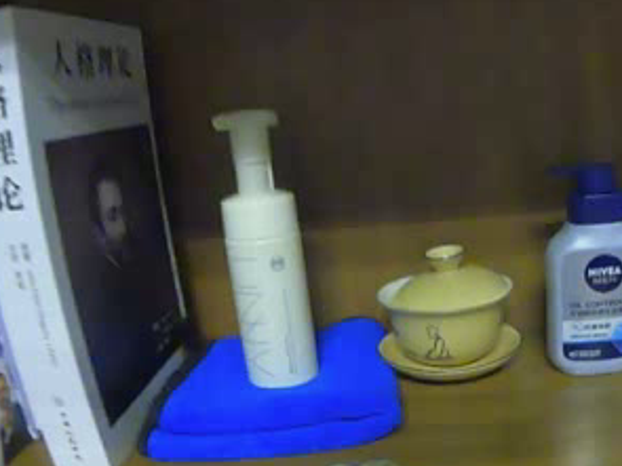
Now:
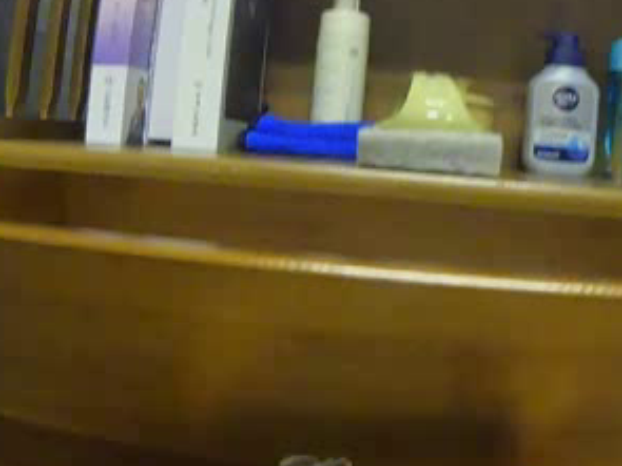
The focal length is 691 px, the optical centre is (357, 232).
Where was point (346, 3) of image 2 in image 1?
[253, 183]
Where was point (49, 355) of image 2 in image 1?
out of view
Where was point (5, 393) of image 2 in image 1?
out of view
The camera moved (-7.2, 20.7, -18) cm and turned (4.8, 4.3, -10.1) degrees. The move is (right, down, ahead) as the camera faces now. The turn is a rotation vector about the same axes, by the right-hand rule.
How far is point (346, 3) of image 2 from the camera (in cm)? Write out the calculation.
Match in image 1: (253, 183)
Lens distortion: too large to triangulate
Depth ≈ 55.3 cm
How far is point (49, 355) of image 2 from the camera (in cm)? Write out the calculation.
Match in image 1: out of view, so can't triangulate
Depth ≈ 14.0 cm
